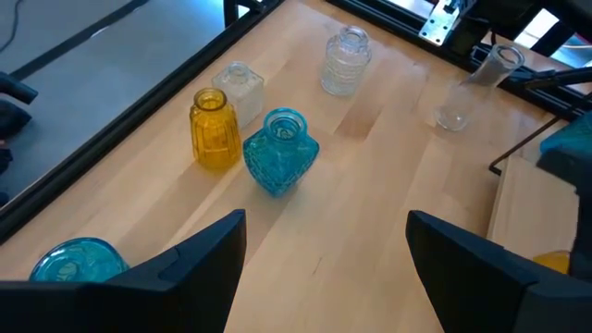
The camera sees the round teal vase near (70, 262) at a depth of 25.5 centimetres.
Of the point at (561, 217) and the point at (256, 315), the camera is farther from the point at (561, 217).
The depth at the squarish teal vase near (280, 152) is 32.9 centimetres.
The range from the camera to the amber ribbed vase near (215, 129) is 35.6 centimetres.
From the viewpoint of this photo, the point at (49, 220) is 35.1 centimetres away.
From the viewpoint, the point at (30, 19) is farther than the point at (326, 307) by approximately 133.5 centimetres.
The depth at the point at (338, 99) is 51.9 centimetres.
